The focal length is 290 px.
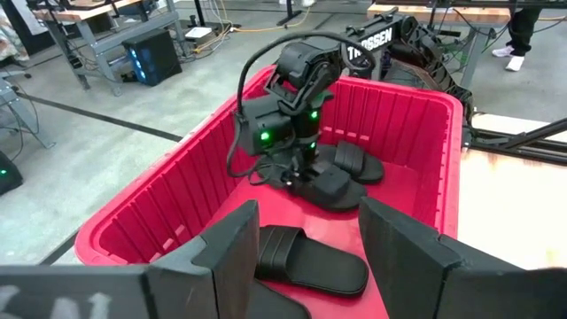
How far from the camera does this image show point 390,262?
81 millimetres

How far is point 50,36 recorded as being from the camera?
446.2 cm

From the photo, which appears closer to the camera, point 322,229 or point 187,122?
point 322,229

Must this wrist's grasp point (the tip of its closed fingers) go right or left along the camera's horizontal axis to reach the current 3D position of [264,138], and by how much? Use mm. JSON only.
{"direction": "left", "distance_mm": 39}

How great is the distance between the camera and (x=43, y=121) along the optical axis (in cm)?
292.4

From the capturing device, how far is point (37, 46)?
4349mm

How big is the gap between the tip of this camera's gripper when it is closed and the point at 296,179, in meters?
0.387

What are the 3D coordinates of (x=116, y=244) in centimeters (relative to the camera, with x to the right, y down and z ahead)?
(-24.1, 11.7, 40.6)

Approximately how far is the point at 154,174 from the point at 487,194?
0.695 meters

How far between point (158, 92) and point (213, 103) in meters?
0.789

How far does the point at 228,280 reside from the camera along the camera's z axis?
67 millimetres

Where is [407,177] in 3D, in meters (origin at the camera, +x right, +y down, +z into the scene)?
(0.274, 0.035, 0.644)

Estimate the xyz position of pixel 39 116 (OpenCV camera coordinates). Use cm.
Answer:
(-261.8, -48.6, 301.7)

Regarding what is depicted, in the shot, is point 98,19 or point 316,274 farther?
point 98,19

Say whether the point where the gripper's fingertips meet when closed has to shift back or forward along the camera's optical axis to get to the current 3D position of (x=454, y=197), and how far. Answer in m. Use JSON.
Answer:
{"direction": "forward", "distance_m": 0.255}

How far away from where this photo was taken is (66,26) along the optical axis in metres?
3.229

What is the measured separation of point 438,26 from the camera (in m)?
1.688

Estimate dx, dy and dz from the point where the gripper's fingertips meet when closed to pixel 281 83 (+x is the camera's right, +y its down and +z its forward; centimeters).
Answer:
(-1.6, -13.3, 30.6)

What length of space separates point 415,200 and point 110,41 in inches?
140.09

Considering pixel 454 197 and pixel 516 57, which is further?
pixel 516 57

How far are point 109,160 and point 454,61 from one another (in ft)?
10.764

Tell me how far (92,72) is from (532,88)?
454.6cm

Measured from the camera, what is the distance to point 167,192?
1.519ft

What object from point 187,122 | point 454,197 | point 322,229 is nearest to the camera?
point 454,197

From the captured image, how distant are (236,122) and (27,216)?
2.296 meters

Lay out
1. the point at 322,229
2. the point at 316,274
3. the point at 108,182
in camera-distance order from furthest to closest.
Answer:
the point at 108,182 → the point at 322,229 → the point at 316,274

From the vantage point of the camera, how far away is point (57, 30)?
3.022 m
